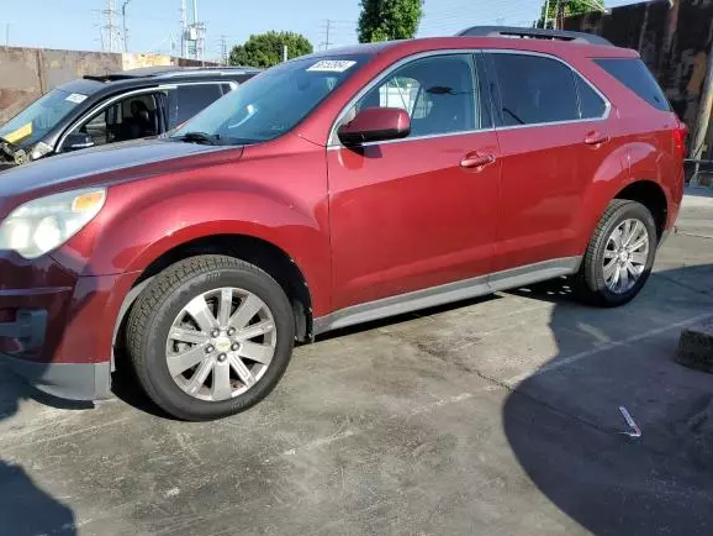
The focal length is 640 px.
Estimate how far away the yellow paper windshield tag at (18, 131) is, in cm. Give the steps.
Edges: (5, 138), (32, 123)
True span ≈ 30.0 cm
Span in the image = √((32 − 5)² + (138 − 123)²) = 31 px
Distance = focal length × true span ÷ span in the image = 640 × 30.0 ÷ 31 = 619.4 cm
